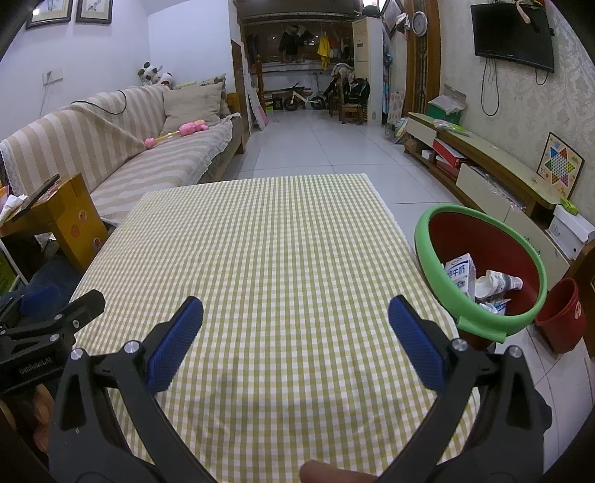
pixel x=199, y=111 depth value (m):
1.412
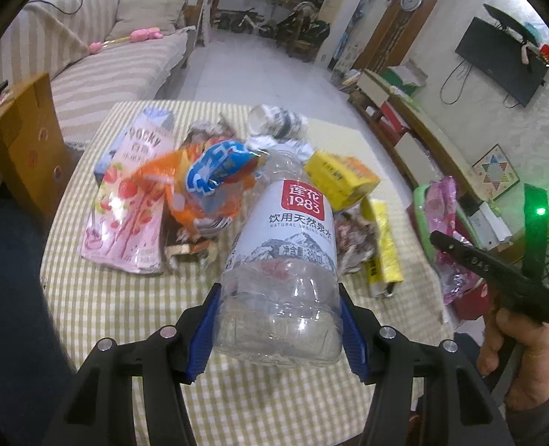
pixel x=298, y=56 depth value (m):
2.523
